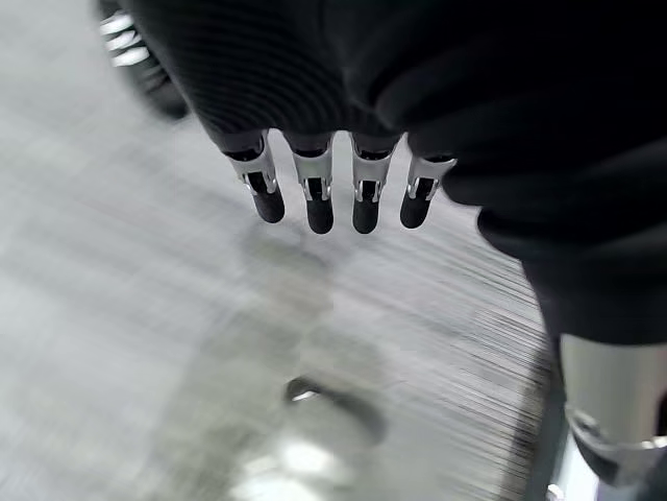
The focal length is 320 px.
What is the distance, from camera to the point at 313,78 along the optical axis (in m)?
0.070

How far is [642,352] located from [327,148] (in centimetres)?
12.2

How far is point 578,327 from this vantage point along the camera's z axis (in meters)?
0.066

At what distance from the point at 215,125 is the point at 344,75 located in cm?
4.2

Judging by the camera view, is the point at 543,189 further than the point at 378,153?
No

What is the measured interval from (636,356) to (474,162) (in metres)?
0.048

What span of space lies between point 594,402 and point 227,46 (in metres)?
0.106

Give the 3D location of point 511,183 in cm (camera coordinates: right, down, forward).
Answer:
(3.1, -1.6, 5.9)

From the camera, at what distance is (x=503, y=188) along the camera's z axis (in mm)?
61

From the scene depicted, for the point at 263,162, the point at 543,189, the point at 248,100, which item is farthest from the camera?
the point at 263,162

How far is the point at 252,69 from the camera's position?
6.9 cm

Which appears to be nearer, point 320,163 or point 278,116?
point 278,116

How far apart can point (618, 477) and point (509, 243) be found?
6.3cm

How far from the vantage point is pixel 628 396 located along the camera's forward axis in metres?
0.066

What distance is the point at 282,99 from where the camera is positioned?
7.7cm

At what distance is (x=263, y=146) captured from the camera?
11.9 centimetres

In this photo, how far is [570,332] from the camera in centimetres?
6.8

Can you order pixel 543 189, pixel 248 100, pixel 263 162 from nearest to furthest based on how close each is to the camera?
pixel 543 189 < pixel 248 100 < pixel 263 162

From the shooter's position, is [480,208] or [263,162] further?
[263,162]

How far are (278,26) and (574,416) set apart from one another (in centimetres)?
10.4

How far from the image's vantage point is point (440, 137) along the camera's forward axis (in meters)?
0.063

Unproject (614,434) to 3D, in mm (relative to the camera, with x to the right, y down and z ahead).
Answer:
(60, 36, 72)

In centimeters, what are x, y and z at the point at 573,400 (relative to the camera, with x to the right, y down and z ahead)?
(5.3, 3.0, 7.5)
